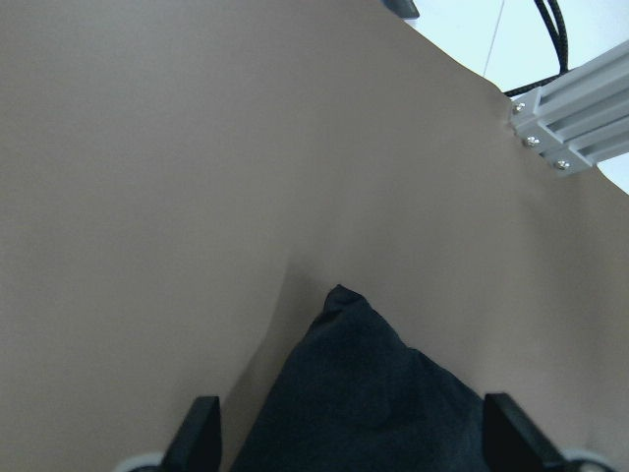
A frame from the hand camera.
Comparing the point at <286, 412> and the point at <504, 317>, the smaller distance from the camera belongs to the point at <286, 412>.
The 3D distance between the point at <286, 412> and the point at <15, 157> comes to 6.6 in.
The Euclidean distance from the point at <463, 360> to the point at <504, 317> measures 1.8 in.
The point at <455, 321> has a depth from the camera of 10.9 in.
The point at <606, 382> sits 12.8 in from the camera.
The point at <321, 96> and the point at <606, 382> sit about 11.1 in from each other.
